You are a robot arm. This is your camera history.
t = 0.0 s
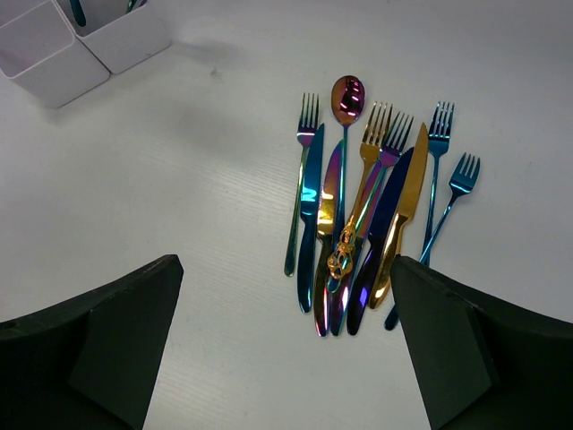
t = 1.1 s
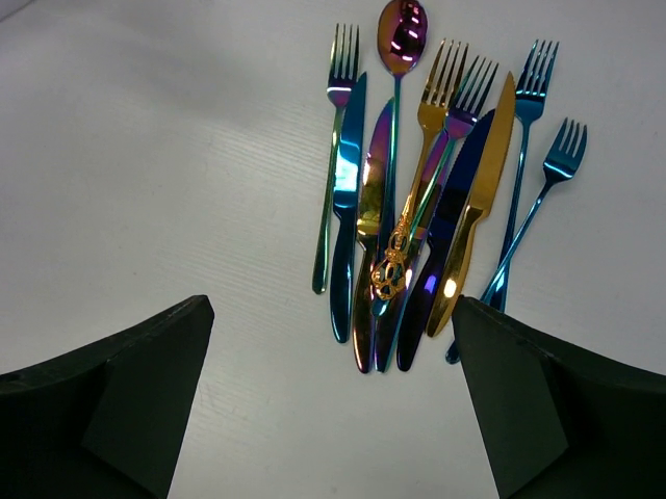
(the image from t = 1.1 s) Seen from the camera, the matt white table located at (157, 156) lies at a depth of 13.3 inches.
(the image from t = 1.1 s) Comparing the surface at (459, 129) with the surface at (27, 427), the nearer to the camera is the surface at (27, 427).
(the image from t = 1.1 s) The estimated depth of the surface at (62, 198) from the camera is 13.4 inches.
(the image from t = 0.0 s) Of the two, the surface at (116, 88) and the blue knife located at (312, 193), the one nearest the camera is the blue knife located at (312, 193).
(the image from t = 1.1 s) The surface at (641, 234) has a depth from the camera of 12.0 inches.
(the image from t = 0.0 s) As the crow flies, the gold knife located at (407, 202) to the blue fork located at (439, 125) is 3.9 inches.
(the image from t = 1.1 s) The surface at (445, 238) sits 12.3 inches from the camera.
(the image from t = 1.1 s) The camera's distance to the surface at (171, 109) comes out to 13.3 inches.
